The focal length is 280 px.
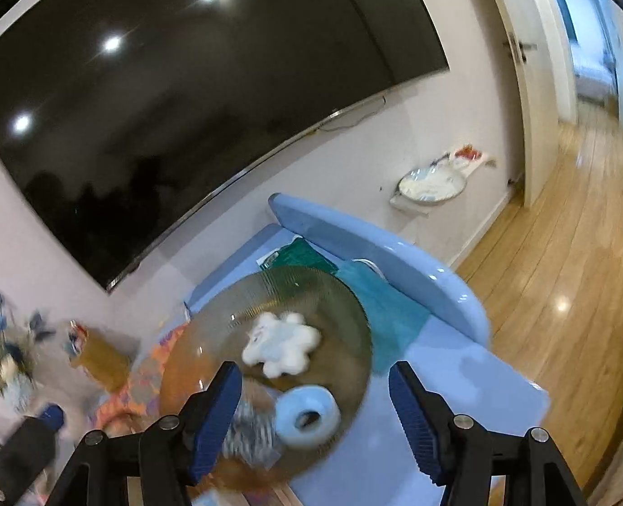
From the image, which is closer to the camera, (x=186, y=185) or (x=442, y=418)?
(x=442, y=418)

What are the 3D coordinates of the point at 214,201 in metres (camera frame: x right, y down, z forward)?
(-0.192, -0.107, 0.530)

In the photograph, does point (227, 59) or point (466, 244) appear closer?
point (227, 59)

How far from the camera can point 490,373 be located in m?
0.225

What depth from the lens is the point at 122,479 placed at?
4.7cm

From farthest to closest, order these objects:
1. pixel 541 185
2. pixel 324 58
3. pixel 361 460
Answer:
pixel 541 185
pixel 324 58
pixel 361 460

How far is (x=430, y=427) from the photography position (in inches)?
2.54

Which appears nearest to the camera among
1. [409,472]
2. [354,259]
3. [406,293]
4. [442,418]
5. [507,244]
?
[442,418]

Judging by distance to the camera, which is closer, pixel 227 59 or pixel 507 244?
pixel 227 59

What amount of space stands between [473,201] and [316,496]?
1.292 meters

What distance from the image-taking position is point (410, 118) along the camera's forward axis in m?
0.739

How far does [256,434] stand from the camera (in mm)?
228

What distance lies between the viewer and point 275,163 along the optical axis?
57.3 centimetres

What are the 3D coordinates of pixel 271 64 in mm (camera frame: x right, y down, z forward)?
(-66, -321, 389)

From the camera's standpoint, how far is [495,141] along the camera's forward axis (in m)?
1.101

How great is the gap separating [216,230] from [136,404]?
1.243ft

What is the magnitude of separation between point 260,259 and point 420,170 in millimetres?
611

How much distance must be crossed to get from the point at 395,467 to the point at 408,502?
0.041 m

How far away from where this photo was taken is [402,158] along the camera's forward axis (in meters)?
0.780

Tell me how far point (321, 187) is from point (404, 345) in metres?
0.464

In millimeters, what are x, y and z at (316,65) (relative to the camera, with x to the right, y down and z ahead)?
(8, -348, 428)

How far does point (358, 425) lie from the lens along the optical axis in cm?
24.3

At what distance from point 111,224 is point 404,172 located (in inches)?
30.37
